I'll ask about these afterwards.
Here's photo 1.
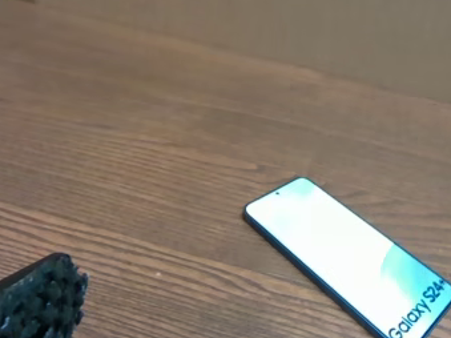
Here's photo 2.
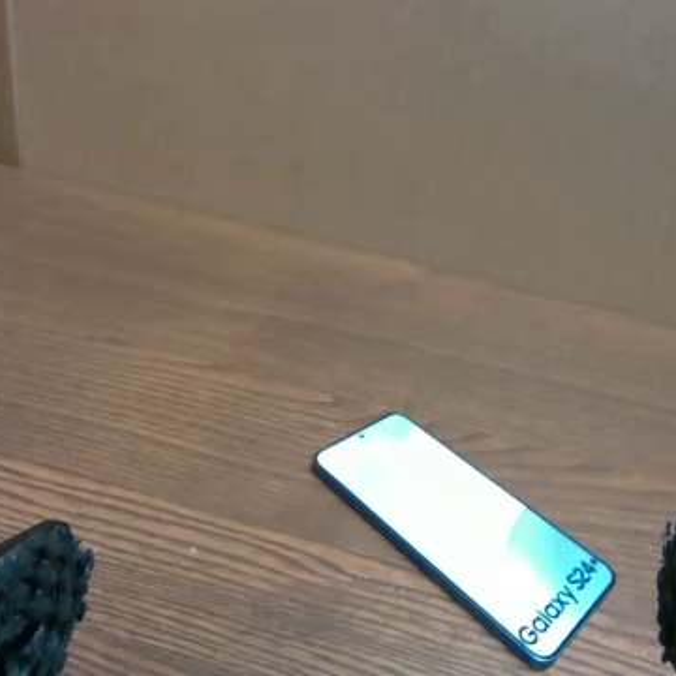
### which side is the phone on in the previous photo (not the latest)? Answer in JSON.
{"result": "right"}

